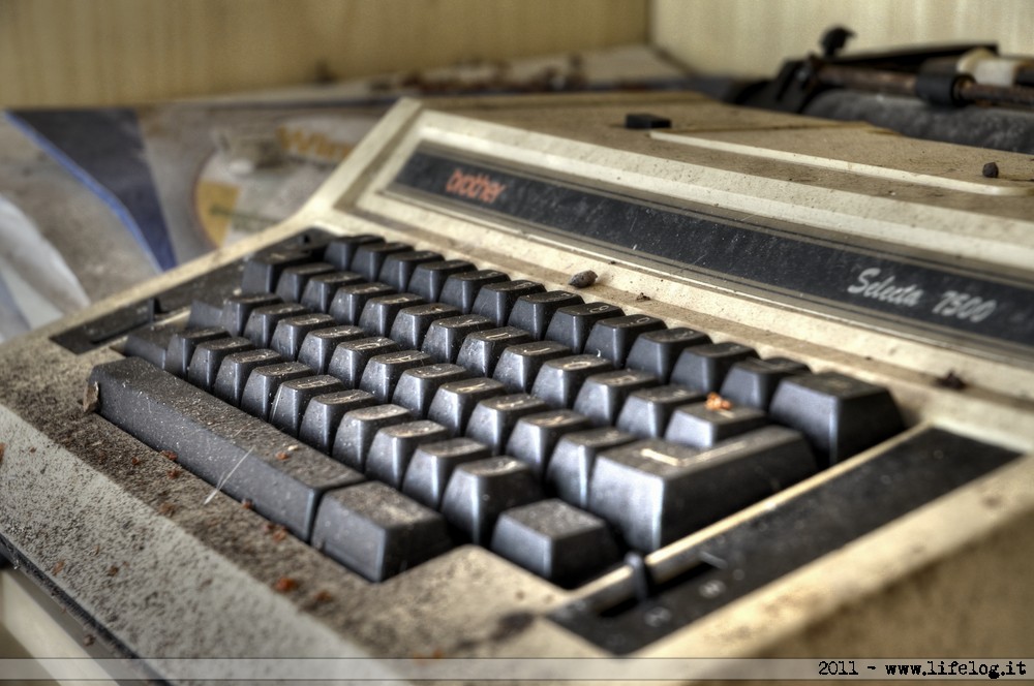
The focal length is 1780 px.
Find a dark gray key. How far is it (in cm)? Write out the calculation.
Pixel: (220, 442)
Opposite edges: (94, 372), (320, 496)
Size in the image = √((320 − 94)² + (496 − 372)²) = 258 px
Actual size ≈ 8.8 cm
Distance = focal length × actual size / size in the image = 1780 × 8.8 / 258 = 60.7 cm
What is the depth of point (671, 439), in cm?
55.4
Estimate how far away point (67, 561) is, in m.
0.60
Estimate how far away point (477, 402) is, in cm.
59.2
